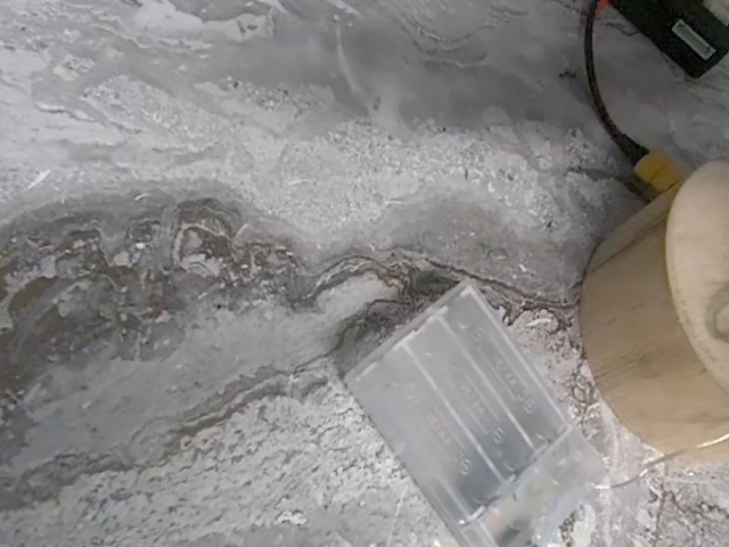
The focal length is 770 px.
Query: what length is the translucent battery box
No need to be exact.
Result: Approximately 8 cm.
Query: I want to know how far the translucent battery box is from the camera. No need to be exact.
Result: Approximately 24 cm.
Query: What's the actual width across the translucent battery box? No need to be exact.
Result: Approximately 5 cm.
